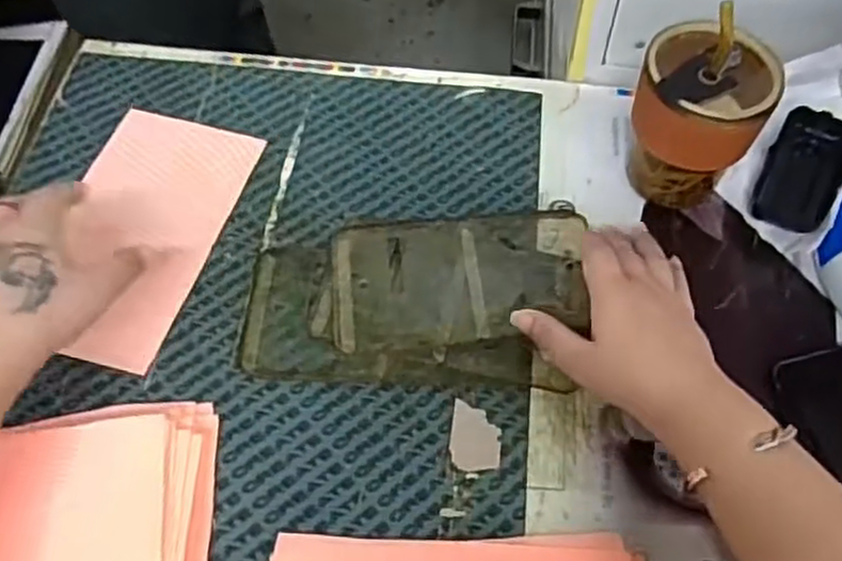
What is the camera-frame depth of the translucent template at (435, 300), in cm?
49.6
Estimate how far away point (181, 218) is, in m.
0.509
